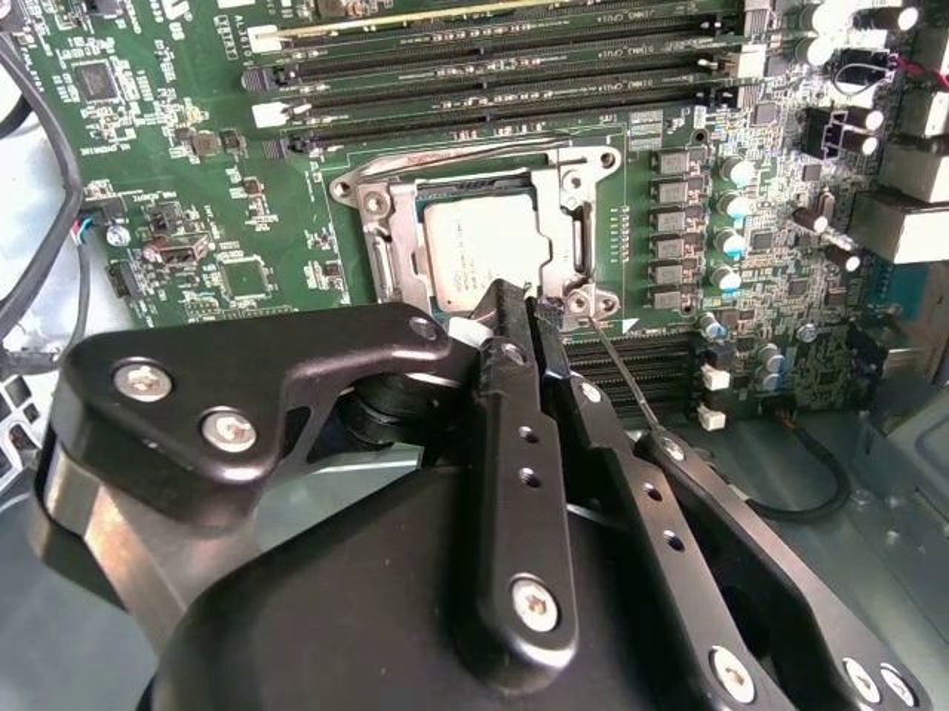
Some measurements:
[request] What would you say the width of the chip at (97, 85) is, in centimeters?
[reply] 1.3 cm.
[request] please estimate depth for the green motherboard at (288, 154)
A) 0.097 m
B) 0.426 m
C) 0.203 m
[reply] C
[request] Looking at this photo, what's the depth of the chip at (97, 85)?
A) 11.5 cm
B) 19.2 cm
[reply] B
